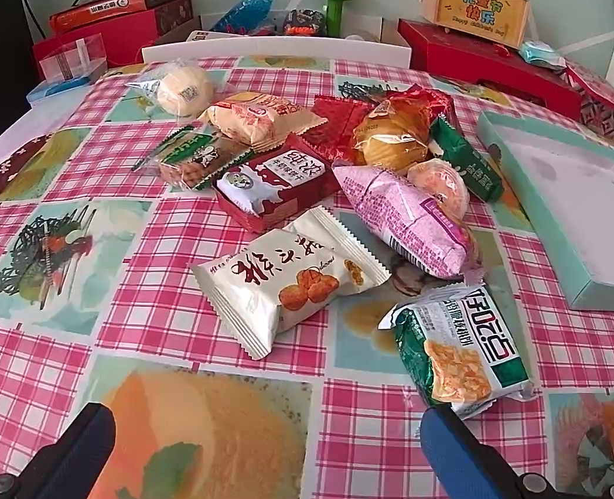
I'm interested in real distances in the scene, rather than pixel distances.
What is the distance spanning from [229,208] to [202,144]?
7.3 centimetres

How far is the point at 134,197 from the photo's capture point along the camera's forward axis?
0.824 ft

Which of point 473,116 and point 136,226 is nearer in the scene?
point 136,226

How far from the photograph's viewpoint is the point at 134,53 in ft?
1.85

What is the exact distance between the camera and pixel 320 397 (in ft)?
0.51

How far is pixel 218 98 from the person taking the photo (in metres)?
0.36

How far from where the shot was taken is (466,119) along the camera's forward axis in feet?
1.22

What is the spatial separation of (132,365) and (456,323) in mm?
161

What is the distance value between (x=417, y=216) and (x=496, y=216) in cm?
11.5

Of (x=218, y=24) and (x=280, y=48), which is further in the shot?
(x=218, y=24)

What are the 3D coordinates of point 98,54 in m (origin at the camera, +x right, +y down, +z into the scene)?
(-0.391, -0.409, 0.551)

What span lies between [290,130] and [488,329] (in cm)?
19.9

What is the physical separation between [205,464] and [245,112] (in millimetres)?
246

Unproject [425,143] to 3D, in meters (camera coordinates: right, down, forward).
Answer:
(0.087, -0.079, 0.247)

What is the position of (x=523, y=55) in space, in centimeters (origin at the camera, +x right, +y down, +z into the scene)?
(45.5, -41.9, 57.0)

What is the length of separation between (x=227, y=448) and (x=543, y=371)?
0.18 metres

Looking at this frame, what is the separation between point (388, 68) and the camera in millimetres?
437

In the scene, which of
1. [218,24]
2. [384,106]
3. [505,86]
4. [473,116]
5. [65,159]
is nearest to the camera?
[384,106]

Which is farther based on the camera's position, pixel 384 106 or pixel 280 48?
pixel 280 48

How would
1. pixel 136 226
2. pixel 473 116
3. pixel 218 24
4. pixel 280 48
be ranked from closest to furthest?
pixel 136 226 → pixel 473 116 → pixel 280 48 → pixel 218 24

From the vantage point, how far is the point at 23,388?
0.465ft

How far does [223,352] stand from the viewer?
0.551ft

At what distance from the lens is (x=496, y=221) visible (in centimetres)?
25.3
